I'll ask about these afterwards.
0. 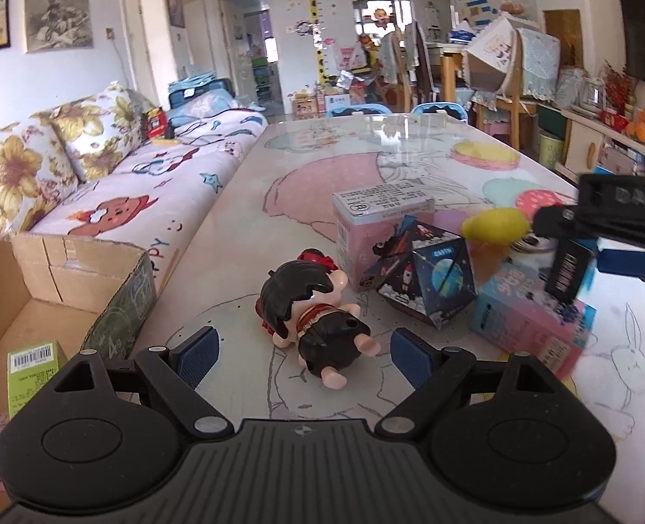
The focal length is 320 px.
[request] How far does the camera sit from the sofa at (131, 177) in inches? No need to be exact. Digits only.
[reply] 35
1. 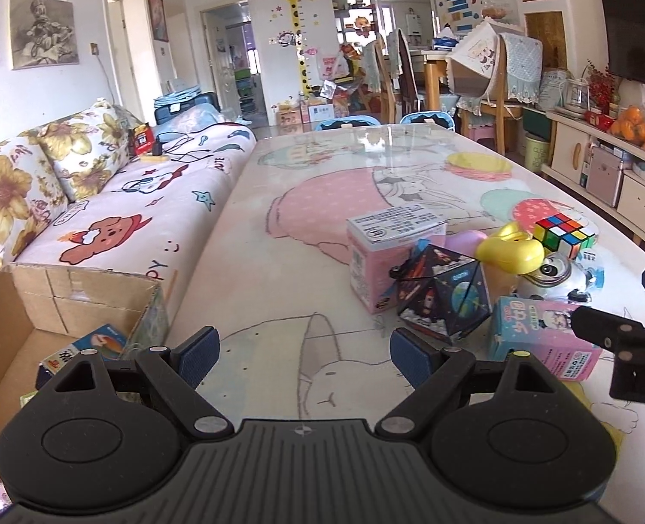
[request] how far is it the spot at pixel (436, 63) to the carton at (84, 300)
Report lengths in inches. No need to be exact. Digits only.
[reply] 82
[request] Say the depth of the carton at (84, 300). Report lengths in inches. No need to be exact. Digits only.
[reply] 9
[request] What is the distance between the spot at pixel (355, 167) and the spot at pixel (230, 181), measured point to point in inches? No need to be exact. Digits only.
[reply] 23
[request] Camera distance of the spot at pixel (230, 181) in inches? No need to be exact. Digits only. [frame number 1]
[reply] 39
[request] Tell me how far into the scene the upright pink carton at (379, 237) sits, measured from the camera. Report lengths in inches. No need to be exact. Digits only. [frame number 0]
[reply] 9
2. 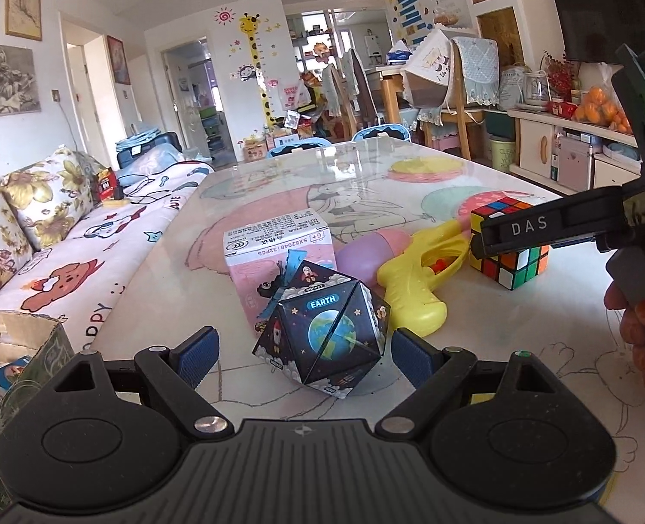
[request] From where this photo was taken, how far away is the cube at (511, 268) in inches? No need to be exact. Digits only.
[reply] 8
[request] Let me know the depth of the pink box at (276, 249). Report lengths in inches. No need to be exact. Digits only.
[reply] 7
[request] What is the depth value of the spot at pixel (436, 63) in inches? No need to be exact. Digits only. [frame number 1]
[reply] 63
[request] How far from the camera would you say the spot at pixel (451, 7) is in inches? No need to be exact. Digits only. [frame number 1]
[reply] 80
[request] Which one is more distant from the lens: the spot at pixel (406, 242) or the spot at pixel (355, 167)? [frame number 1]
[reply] spot at pixel (355, 167)
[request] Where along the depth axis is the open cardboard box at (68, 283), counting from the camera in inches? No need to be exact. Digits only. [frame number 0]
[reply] 9
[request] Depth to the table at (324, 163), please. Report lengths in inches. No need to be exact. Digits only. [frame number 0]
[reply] 20
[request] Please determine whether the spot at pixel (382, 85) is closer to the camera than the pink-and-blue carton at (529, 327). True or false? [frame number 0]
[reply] False.
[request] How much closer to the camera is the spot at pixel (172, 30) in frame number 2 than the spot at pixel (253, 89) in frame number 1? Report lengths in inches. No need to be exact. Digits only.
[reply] 58
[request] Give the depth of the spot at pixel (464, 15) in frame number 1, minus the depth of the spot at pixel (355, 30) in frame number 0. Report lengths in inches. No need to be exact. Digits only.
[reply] -47
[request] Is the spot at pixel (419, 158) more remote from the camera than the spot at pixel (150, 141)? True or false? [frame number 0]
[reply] False.
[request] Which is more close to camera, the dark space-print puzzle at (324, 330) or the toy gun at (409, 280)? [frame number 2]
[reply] dark space-print puzzle
